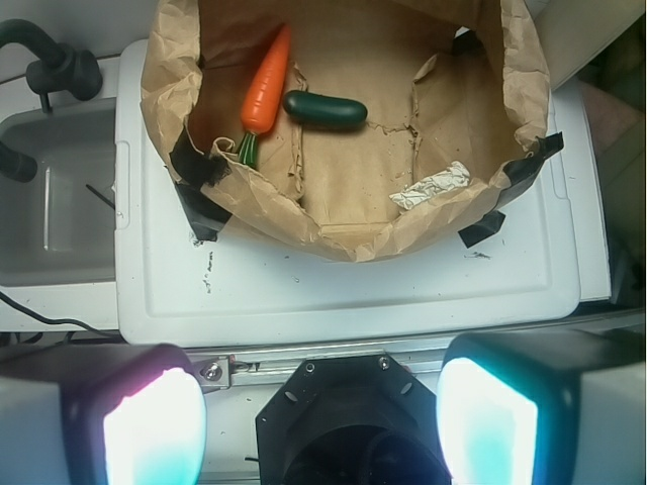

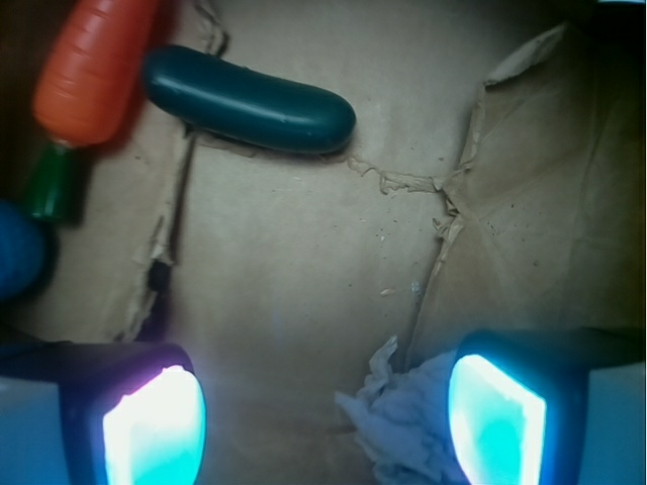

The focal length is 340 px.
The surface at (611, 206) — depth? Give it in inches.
4.5 in
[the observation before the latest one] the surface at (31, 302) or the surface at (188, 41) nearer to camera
The surface at (188, 41)
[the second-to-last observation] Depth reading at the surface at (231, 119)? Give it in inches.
11.8 in
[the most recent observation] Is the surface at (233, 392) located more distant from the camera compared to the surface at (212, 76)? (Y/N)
Y
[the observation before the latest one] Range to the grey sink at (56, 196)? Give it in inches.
13.6 in
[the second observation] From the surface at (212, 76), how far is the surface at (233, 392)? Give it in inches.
4.7 in
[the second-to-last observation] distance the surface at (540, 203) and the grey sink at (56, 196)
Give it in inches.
19.3 in
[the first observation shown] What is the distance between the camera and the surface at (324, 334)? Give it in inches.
11.2 in
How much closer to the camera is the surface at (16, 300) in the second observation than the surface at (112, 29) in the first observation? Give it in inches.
6.4 in
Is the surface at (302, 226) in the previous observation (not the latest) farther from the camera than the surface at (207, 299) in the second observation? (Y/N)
Y
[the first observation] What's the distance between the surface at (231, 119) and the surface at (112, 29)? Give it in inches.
5.9 in
